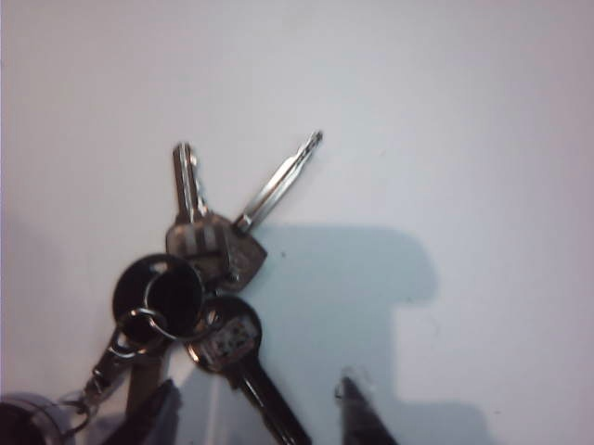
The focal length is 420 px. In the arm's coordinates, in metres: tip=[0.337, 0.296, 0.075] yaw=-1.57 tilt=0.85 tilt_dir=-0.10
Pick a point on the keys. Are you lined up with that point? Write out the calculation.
Keys: at (209, 251)
Going straight down, the gripper lands at: (261, 376)
Gap right in the picture ≈ -0.018 m
Gap up in the picture ≈ 0.036 m
Picture right, in the arm's axes = (cos(yaw), sin(yaw)) = (cos(-1.57), sin(-1.57)) = (0.001, -1.000)
Picture up, in the arm's axes = (-sin(yaw), cos(yaw)) = (1.000, 0.001)
Move = gap right × picture right + gap up × picture up = -0.018 × (0.001, -1.000) + 0.036 × (1.000, 0.001) = (0.036, 0.018) m
New position = tip + move = (0.337, 0.296) + (0.036, 0.018) = (0.373, 0.314) m
Length of the move = √(0.036² + 0.018²) = 0.040 m
Lined up (within 0.02 m)? 0.040 ≥ 0.02, so no
